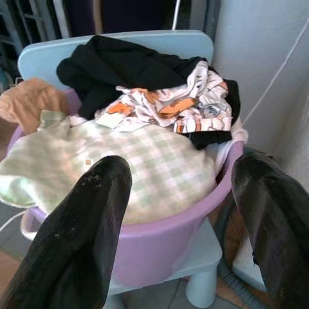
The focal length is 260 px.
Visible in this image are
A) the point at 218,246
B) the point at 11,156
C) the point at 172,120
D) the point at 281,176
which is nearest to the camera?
the point at 281,176

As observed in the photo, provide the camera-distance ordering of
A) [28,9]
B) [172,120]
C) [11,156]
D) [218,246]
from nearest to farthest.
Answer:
[11,156], [172,120], [218,246], [28,9]

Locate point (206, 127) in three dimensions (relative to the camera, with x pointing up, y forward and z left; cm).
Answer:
(3.8, 36.4, -7.4)

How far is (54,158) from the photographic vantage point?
360 millimetres

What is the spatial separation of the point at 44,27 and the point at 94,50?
92.7cm

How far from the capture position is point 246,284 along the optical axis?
0.797 meters

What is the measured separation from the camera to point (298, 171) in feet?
1.330

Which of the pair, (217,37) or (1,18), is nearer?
(217,37)

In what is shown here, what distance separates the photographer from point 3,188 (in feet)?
0.954

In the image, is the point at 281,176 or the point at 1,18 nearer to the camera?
the point at 281,176

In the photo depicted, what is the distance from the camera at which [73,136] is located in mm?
416

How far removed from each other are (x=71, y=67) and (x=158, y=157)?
224mm

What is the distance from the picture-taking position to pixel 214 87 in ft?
1.276

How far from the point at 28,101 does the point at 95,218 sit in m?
0.404

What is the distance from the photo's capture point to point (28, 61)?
47.8 centimetres

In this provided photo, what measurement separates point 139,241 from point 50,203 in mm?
104

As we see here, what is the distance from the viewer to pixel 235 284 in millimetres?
786

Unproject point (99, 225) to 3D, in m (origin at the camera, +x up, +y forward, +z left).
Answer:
(-0.017, 0.064, 0.013)

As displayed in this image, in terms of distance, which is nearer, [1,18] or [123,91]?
[123,91]

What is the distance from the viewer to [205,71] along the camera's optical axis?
0.398m

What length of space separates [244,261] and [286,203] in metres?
0.754

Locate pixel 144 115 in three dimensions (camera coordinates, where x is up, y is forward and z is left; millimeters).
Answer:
(58, 393, 15)

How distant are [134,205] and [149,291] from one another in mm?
601
